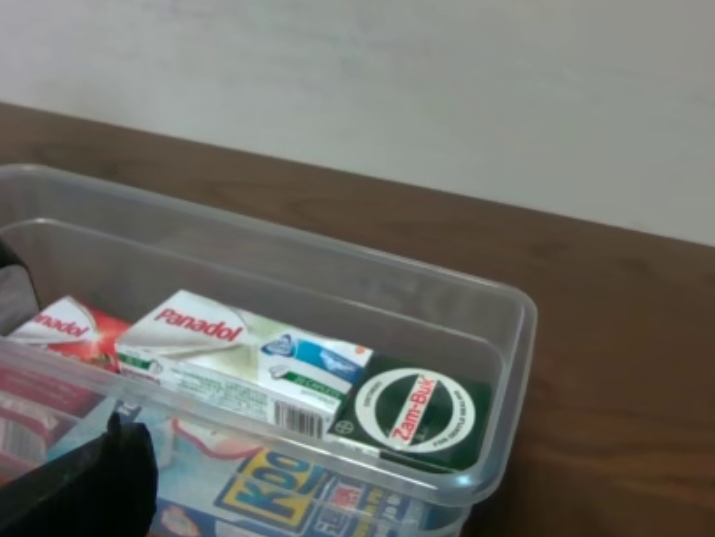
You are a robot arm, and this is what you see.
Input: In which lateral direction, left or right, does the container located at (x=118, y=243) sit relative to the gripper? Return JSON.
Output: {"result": "left"}
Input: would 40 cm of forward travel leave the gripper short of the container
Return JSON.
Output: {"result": false}
